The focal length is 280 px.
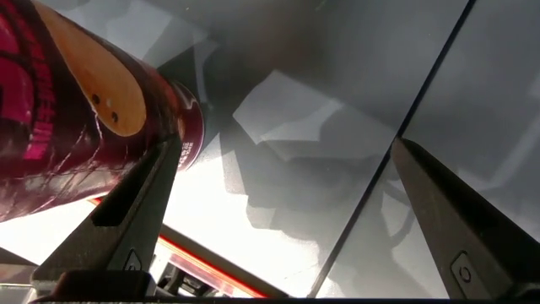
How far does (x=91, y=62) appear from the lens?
0.084 meters

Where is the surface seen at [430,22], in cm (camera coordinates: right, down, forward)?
(10.2, -8.2, 17.4)

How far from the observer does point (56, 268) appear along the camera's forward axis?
0.209 ft

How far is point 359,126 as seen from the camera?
0.175m

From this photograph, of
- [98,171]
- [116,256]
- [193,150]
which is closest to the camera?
[116,256]

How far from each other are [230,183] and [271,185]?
0.026 m

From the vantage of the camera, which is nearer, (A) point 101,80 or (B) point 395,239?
(A) point 101,80

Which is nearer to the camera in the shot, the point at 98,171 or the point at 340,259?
the point at 98,171

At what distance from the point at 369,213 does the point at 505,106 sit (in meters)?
0.106

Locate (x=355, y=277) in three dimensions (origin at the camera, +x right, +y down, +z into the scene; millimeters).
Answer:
(54, 78, 171)

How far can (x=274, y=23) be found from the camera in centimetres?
18.2

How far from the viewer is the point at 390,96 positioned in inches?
6.86

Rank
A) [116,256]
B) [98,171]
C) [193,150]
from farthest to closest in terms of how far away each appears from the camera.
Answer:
[193,150] → [98,171] → [116,256]

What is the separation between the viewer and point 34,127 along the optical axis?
0.064m

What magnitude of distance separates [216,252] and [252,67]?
4.87 inches

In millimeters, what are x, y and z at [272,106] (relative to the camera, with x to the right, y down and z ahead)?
(2, -29, 180)

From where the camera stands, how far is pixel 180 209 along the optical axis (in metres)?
0.183

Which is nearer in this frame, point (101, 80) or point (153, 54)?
point (101, 80)

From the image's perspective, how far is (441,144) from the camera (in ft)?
0.560

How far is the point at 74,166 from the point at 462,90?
203 mm

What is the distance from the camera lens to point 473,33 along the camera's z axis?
0.563 feet

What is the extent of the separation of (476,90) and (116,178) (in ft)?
0.665
